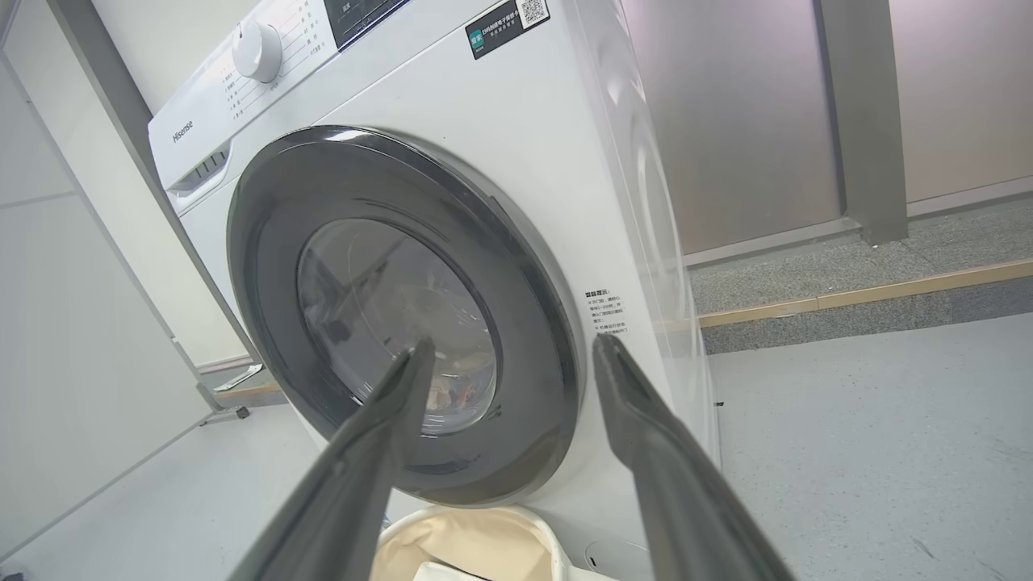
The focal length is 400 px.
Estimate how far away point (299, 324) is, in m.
0.556
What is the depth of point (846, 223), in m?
1.031
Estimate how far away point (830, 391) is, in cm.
75.1
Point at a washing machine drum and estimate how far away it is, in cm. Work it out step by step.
Pixel: (382, 255)
Endpoints: (299, 131), (511, 501)
Span in the image = sqrt((511 - 299)^2 + (501 - 131)^2) = 426 px
Real span: about 45.2 cm
Distance from the camera = focal length * real span / span in the image = 400 * 45.2 / 426 = 42.4 cm
